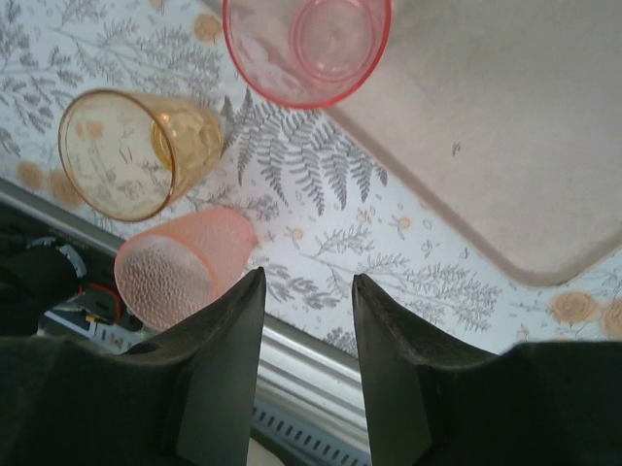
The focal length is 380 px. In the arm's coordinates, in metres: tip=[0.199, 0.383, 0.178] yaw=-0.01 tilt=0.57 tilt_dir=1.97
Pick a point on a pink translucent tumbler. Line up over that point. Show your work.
Pink translucent tumbler: at (178, 266)
Spot straight below the gripper: (363, 187)
Error right in the picture: about -0.104 m
Error up in the picture: about -0.036 m
Picture right, in the arm's axes = (cos(yaw), sin(yaw)) = (cos(-0.01), sin(-0.01)) = (1.000, -0.010)
Picture up, in the arm's axes = (-sin(yaw), cos(yaw)) = (0.010, 1.000)
Move = error right * picture right + error up * picture up = -0.104 * (1.000, -0.010) + (-0.036) * (0.010, 1.000) = (-0.104, -0.035) m
New position = tip + move = (0.199, 0.383) + (-0.104, -0.035) = (0.095, 0.348) m
Length of the move = sqrt((-0.104)^2 + (-0.035)^2) = 0.110 m
Lined up already (within 0.02 m)? 0.110 >= 0.02, so no
